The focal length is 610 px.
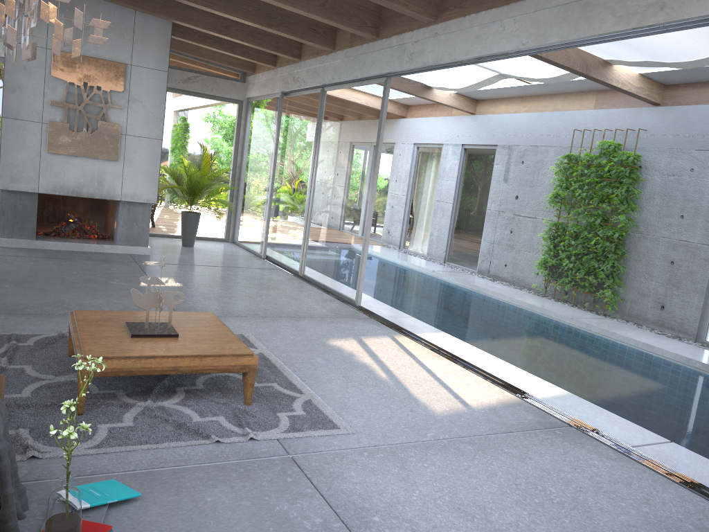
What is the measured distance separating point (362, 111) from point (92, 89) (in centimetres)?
381

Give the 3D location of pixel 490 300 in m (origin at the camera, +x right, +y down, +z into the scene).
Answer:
(2.12, 0.53, 9.57)

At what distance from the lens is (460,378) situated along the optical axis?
5144 millimetres

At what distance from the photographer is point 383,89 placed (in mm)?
7164

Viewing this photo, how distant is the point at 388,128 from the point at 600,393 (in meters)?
10.8

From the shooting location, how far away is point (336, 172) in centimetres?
818

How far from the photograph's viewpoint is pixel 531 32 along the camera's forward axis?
486cm

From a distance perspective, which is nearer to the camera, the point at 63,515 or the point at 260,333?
the point at 63,515

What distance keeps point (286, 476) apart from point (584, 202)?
774 centimetres

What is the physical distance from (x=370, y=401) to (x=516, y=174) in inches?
306

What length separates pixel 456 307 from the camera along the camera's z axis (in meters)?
8.62

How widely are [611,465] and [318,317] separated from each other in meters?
3.57

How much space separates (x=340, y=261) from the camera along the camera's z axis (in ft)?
26.1

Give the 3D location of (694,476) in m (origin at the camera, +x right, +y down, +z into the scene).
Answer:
(2.10, 1.30, 3.79)

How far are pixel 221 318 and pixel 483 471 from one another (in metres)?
3.37

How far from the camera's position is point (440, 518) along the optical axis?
9.56ft

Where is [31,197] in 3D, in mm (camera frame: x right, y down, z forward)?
(-4452, -949, 8463)

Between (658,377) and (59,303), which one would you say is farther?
(658,377)

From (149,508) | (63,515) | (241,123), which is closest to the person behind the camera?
(63,515)

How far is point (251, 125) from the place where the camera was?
36.9ft

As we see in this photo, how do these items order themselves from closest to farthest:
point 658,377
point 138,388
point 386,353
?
point 138,388 < point 386,353 < point 658,377

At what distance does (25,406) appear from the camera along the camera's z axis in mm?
3475

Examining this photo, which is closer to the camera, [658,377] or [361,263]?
[658,377]
